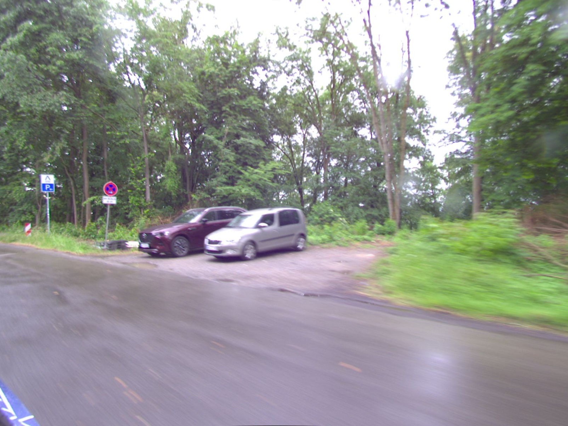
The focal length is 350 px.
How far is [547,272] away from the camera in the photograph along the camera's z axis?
8223 millimetres

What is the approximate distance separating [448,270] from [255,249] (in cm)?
590

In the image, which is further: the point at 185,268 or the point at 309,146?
the point at 309,146

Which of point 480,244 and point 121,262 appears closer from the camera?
point 480,244

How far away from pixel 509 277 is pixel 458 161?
1144 inches

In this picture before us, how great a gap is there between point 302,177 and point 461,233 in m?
33.2

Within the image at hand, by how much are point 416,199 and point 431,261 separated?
2584cm

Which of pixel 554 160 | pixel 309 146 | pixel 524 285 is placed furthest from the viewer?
pixel 309 146

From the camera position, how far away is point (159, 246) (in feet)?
39.6

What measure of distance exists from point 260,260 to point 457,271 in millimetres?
6080

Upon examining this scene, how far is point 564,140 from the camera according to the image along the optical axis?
15.8 m

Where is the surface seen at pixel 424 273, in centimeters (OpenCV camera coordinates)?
(268, 112, 684)

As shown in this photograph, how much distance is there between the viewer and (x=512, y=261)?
861 centimetres

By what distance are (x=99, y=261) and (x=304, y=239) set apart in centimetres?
739

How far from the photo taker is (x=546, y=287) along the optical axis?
6673 millimetres

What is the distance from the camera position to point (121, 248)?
15585 mm

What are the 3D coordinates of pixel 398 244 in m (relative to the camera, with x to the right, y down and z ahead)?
(4.25, 1.15, 13.26)

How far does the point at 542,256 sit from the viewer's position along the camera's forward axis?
9980 mm

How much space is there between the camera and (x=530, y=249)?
8.94 m

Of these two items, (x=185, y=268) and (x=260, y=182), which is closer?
(x=185, y=268)

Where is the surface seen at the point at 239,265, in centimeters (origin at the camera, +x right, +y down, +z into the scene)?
(-131, 151, 1045)

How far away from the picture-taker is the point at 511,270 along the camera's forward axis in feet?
22.7

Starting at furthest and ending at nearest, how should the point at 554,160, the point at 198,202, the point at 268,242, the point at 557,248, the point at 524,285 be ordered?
the point at 198,202 → the point at 554,160 → the point at 268,242 → the point at 557,248 → the point at 524,285
